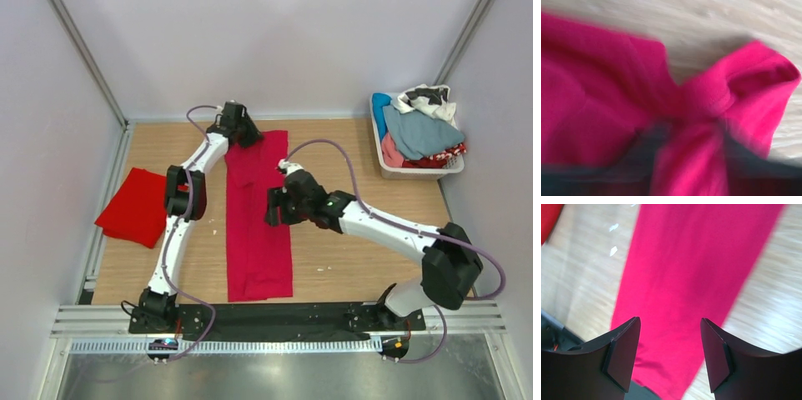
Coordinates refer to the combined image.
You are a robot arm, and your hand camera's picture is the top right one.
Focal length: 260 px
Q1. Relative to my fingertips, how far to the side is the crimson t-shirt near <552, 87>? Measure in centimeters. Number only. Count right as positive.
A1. -6.1

